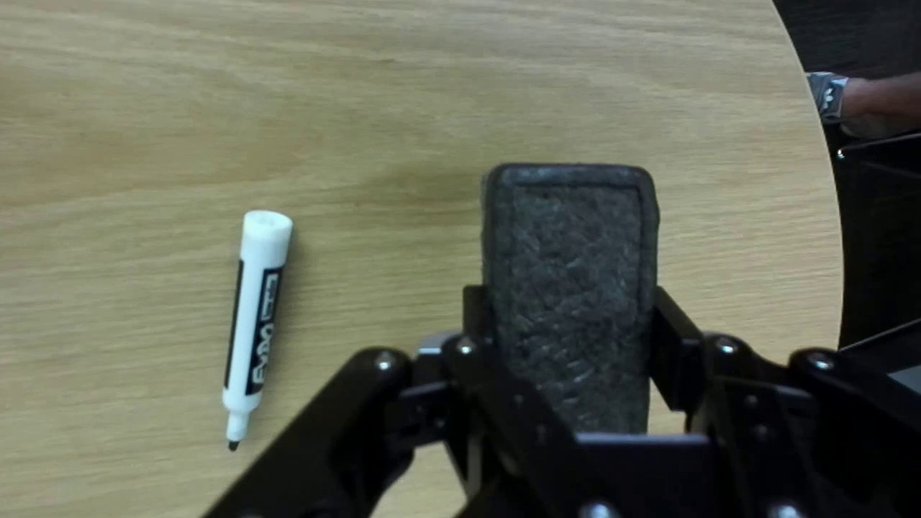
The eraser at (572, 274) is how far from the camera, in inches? 5.9 in
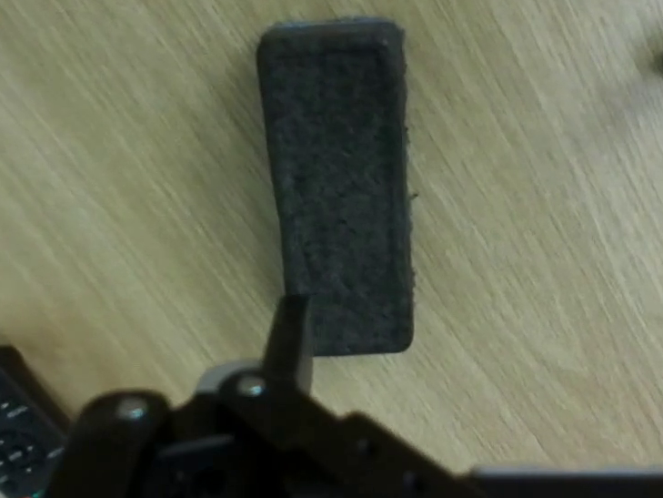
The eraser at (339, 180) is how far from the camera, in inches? 9.4 in
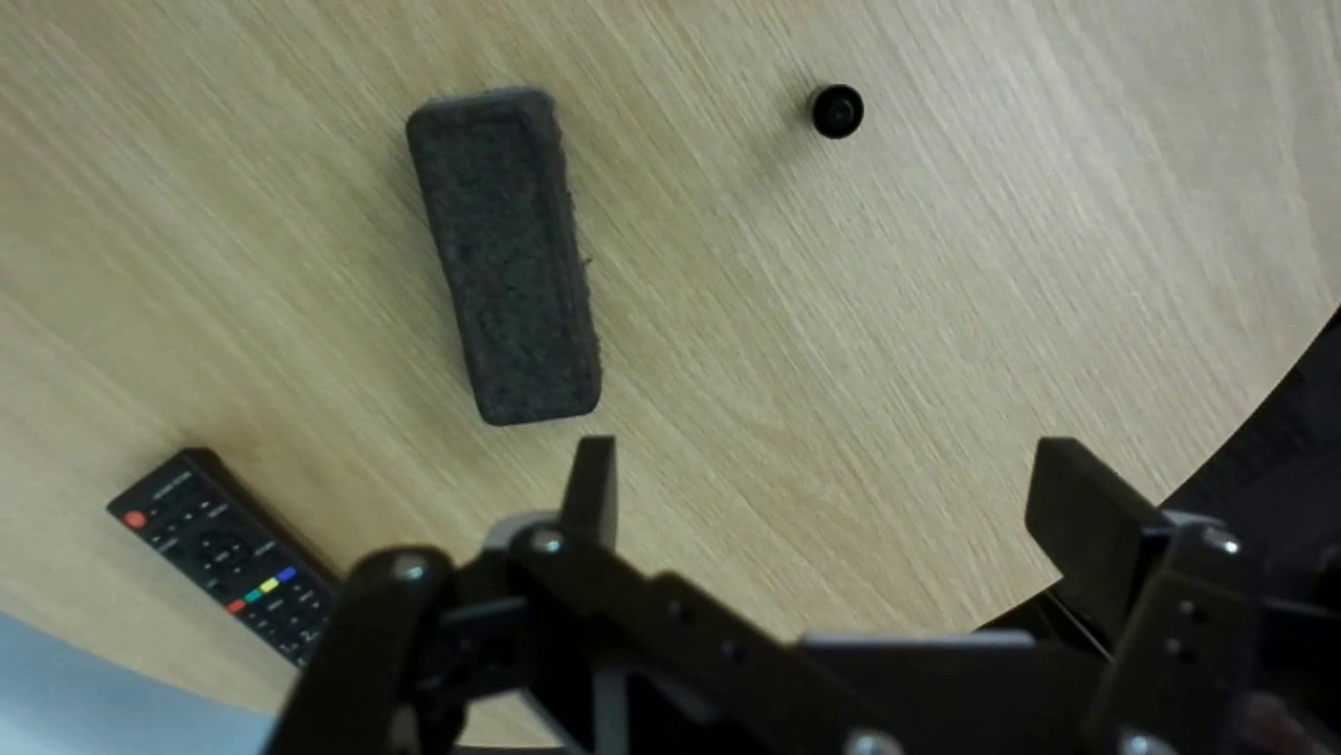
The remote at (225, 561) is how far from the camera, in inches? 13.8 in
